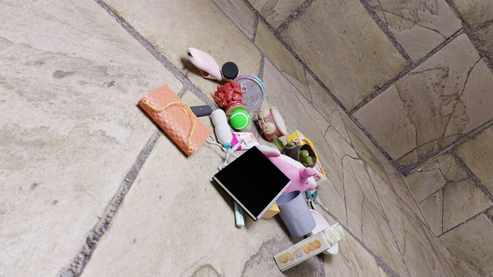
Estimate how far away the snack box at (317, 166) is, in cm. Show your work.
Edges: (293, 132), (325, 180)
True size across the line of sight ≈ 23.2 cm
Apparent size = √((325 − 293)² + (180 − 132)²) = 58 px
Focal length ≈ 350 px
Distance = focal length × true size ÷ apparent size = 350 × 23.2 ÷ 58 = 140.0 cm
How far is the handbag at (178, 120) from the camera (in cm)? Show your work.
Edges: (150, 92), (200, 145)
True size across the line of sight ≈ 18.1 cm
Apparent size = √((200 − 150)² + (145 − 92)²) = 73 px
Distance = focal length × true size ÷ apparent size = 350 × 18.1 ÷ 73 = 86.8 cm
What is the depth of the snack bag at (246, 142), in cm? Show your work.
Edges: (230, 142), (259, 143)
True size across the line of sight ≈ 9.3 cm
Apparent size = √((259 − 230)² + (143 − 142)²) = 29 px
Distance = focal length × true size ÷ apparent size = 350 × 9.3 ÷ 29 = 112.2 cm
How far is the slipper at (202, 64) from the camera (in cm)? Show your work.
Edges: (191, 47), (220, 80)
True size across the line of sight ≈ 15.3 cm
Apparent size = √((220 − 191)² + (80 − 47)²) = 44 px
Distance = focal length × true size ÷ apparent size = 350 × 15.3 ÷ 44 = 121.7 cm
